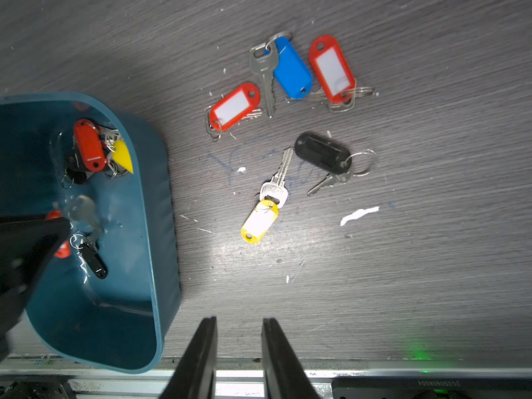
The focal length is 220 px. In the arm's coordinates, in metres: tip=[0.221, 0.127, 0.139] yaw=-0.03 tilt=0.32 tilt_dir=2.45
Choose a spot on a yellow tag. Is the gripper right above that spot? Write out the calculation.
Yellow tag: at (265, 213)
Going straight down, the gripper lands at: (281, 219)
Gap right in the image ≈ -0.015 m
Gap up in the image ≈ 0.007 m
Image right, in the arm's axes = (cos(yaw), sin(yaw)) = (cos(-0.03), sin(-0.03)) = (1.000, -0.030)
Image up, in the arm's axes = (-sin(yaw), cos(yaw)) = (0.030, 1.000)
Move = gap right × image right + gap up × image up = -0.015 × (1.000, -0.030) + 0.007 × (0.030, 1.000) = (-0.015, 0.007) m
Target = tip + move = (0.221, 0.127) + (-0.015, 0.007) = (0.206, 0.134) m
Length of the move = √((-0.015)² + 0.007²) = 0.017 m
Lined up (within 0.02 m)? 0.017 < 0.02, so yes
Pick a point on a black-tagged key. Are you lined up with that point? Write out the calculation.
Black-tagged key: at (316, 148)
Going straight down, the gripper lands at: (281, 219)
Gap right in the image ≈ 0.027 m
Gap up in the image ≈ 0.064 m
Image right, in the arm's axes = (cos(yaw), sin(yaw)) = (cos(-0.03), sin(-0.03)) = (1.000, -0.030)
Image up, in the arm's axes = (-sin(yaw), cos(yaw)) = (0.030, 1.000)
Move = gap right × image right + gap up × image up = 0.027 × (1.000, -0.030) + 0.064 × (0.030, 1.000) = (0.029, 0.063) m
Target = tip + move = (0.221, 0.127) + (0.029, 0.063) = (0.250, 0.190) m
Length of the move = √(0.029² + 0.063²) = 0.069 m
Lined up (within 0.02 m)? 0.069 ≥ 0.02, so no
